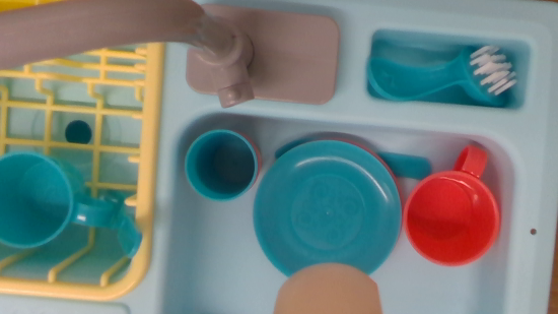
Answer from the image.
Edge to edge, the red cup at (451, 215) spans two inches.
